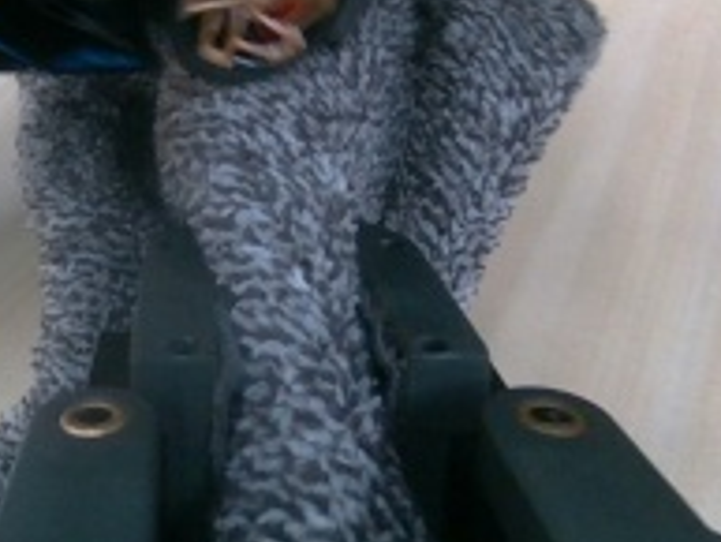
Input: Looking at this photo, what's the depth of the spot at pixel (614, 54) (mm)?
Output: 226
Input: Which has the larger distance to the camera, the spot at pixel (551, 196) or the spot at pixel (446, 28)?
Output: spot at pixel (551, 196)
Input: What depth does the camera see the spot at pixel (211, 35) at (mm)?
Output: 90
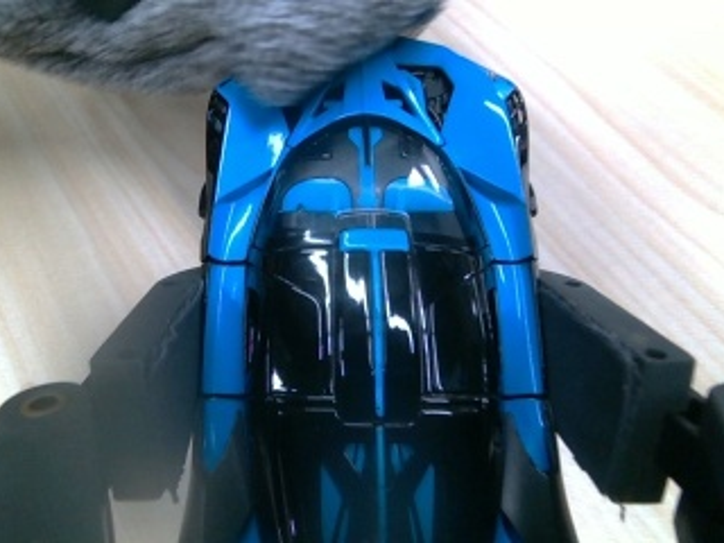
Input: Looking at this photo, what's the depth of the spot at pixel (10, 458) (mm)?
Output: 49
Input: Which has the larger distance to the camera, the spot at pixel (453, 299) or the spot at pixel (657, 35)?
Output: spot at pixel (657, 35)
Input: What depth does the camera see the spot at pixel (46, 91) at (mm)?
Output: 193
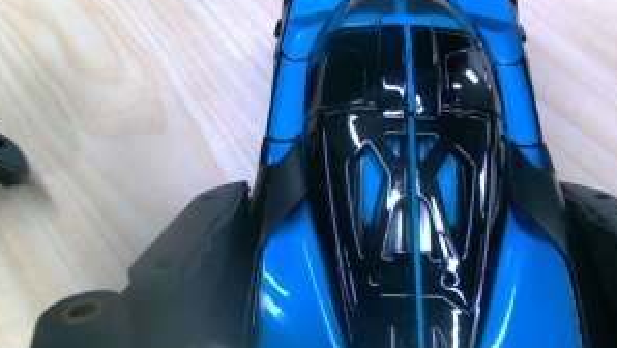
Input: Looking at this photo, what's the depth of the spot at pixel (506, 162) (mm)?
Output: 84
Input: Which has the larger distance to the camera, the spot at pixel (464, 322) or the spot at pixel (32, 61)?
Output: spot at pixel (32, 61)
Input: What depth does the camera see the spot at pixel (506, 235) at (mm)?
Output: 78
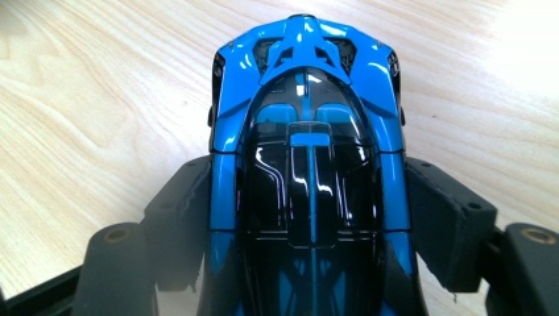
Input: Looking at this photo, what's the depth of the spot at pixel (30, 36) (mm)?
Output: 203
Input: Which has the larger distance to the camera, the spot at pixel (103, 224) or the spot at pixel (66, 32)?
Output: spot at pixel (66, 32)
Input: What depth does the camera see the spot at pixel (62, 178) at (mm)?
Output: 158
